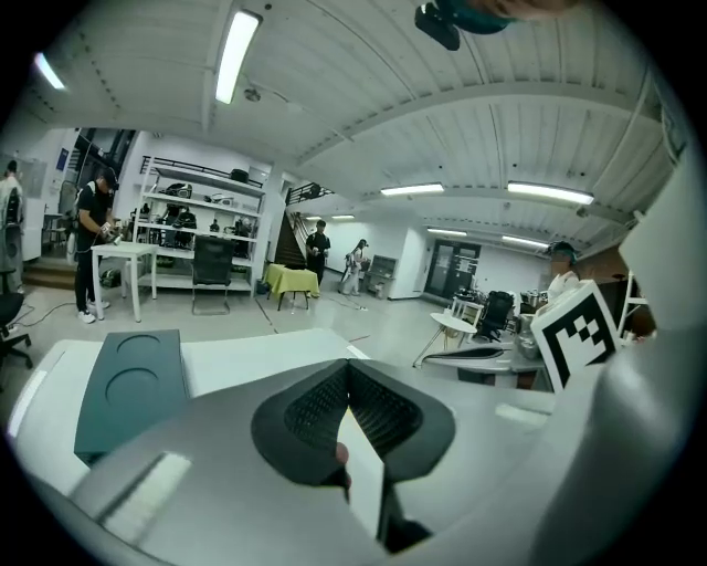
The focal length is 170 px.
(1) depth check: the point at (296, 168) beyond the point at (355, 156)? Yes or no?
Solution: Yes.
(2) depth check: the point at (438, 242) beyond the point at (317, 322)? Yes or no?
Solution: Yes.
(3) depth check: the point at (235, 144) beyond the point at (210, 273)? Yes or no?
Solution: Yes.
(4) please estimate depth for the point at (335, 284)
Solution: It's 5.06 m away.
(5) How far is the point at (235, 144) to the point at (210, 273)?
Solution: Just about 2.47 m.
